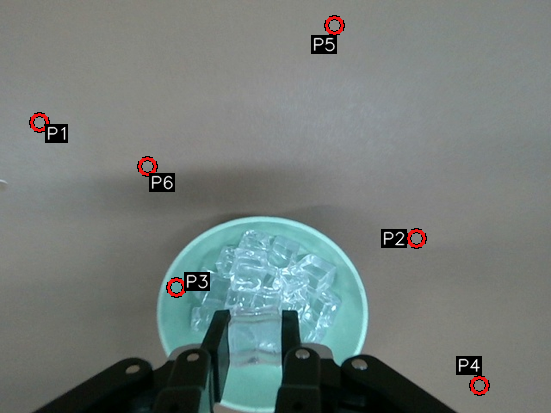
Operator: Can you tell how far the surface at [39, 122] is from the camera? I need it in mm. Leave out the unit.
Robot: 244
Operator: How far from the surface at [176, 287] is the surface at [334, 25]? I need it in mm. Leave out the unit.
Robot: 212
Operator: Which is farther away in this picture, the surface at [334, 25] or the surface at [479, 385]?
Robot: surface at [479, 385]
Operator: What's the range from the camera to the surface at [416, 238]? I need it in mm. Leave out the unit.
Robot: 259
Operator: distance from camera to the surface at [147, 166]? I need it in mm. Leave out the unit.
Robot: 249
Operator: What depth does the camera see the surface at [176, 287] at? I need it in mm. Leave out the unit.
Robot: 223
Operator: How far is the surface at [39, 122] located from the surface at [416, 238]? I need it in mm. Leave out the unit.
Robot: 298
